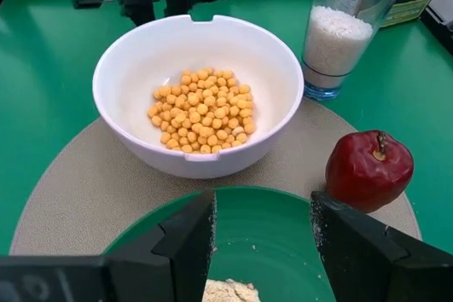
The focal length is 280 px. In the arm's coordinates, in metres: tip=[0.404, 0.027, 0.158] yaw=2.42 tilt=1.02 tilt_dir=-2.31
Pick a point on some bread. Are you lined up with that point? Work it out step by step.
Bread: pixel (231, 293)
Going straight down, the gripper lands at: (247, 282)
Error right in the image: about -0.012 m
Error up in the image: about -0.008 m
Image right, in the arm's axes = (cos(yaw), sin(yaw)) = (cos(2.42), sin(2.42)) = (-0.751, 0.661)
Image up, in the arm's axes = (-sin(yaw), cos(yaw)) = (-0.661, -0.751)
Move = error right * image right + error up * image up = -0.012 * (-0.751, 0.661) + (-0.008) * (-0.661, -0.751) = (0.014, -0.002) m
Goal = tip + move = (0.404, 0.027) + (0.014, -0.002) = (0.418, 0.025) m
Distance to move = sqrt(0.014^2 + (-0.002)^2) = 0.014 m
Lined up (within 0.02 m)? 0.014 < 0.02, so yes
